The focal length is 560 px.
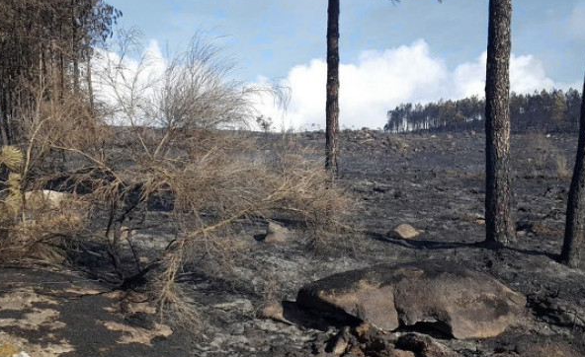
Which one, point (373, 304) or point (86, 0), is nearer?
point (373, 304)

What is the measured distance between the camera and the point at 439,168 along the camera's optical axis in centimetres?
2195

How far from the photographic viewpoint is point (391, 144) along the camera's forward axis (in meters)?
28.7

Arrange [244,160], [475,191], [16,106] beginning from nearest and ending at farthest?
1. [244,160]
2. [475,191]
3. [16,106]

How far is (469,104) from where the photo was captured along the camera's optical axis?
174 feet

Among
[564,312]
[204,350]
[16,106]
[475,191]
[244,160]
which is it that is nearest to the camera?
[204,350]

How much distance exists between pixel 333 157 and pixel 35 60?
32.1 feet

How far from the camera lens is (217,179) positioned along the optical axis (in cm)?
592

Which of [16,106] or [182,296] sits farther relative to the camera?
[16,106]

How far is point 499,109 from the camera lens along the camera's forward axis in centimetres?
857

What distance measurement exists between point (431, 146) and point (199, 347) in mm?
25509

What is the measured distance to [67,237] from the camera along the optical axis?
20.9 feet

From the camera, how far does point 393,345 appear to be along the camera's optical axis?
5071mm

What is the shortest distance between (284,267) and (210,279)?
110cm

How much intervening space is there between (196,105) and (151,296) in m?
2.66

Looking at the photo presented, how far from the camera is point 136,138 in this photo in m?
7.09

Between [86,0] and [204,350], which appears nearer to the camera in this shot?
[204,350]

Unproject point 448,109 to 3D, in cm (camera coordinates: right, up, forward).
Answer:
(1515, 668, 5405)

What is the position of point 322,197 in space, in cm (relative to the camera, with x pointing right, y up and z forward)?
(38, -24, 703)

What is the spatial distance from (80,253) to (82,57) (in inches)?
295

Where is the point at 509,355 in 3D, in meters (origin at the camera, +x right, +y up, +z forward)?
(2.03, -1.66, 5.16)

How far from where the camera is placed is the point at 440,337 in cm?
558

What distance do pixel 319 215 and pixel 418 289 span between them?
1.97 metres
